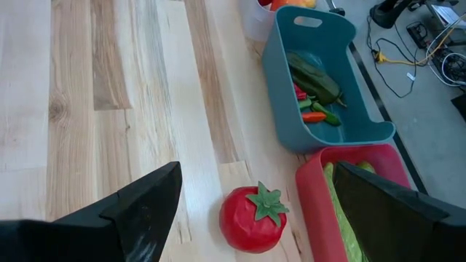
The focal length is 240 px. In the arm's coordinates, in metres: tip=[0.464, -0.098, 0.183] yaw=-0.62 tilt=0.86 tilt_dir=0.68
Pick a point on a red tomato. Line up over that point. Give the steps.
Red tomato: at (251, 218)
Going straight down, the gripper lands at: (196, 217)
Error right in the image ≈ 0.042 m
Error up in the image ≈ -0.006 m
Image right, in the arm's axes = (cos(yaw), sin(yaw)) = (cos(-0.62), sin(-0.62)) = (0.814, -0.581)
Image up, in the arm's axes = (-sin(yaw), cos(yaw)) = (0.581, 0.814)
Move = error right × image right + error up × image up = 0.042 × (0.814, -0.581) + (-0.006) × (0.581, 0.814) = (0.031, -0.029) m
New position = tip + move = (0.464, -0.098) + (0.031, -0.029) = (0.495, -0.127) m
Length of the move = √(0.031² + (-0.029)²) = 0.042 m
Lined up to begin with (within 0.02 m)? 0.042 ≥ 0.02, so no
